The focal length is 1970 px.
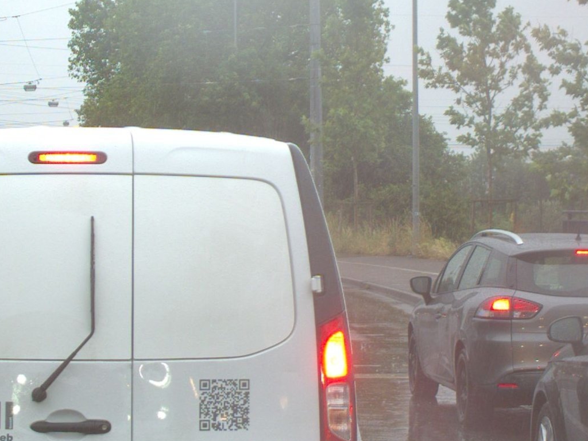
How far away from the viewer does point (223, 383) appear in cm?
580

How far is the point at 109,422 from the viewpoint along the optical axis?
5.73 metres

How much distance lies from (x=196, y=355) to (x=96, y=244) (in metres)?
0.44

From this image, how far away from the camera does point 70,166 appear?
5.81m

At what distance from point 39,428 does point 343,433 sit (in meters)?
0.90

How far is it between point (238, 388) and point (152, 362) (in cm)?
27

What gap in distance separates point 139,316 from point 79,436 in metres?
0.39

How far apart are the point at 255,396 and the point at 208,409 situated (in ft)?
0.51

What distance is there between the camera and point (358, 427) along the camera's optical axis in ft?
19.4

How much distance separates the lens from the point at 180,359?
227 inches

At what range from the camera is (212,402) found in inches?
227

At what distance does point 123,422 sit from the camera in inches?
226

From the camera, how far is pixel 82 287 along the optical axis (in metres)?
5.76

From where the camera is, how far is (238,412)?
577cm

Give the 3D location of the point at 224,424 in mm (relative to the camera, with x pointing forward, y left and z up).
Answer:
(5765, 203, -595)

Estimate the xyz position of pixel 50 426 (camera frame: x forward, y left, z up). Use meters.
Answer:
(5.74, 0.71, -0.60)

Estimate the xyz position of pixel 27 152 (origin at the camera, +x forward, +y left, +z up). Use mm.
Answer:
(5842, 795, 202)

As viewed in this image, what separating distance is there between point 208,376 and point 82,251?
1.71 feet
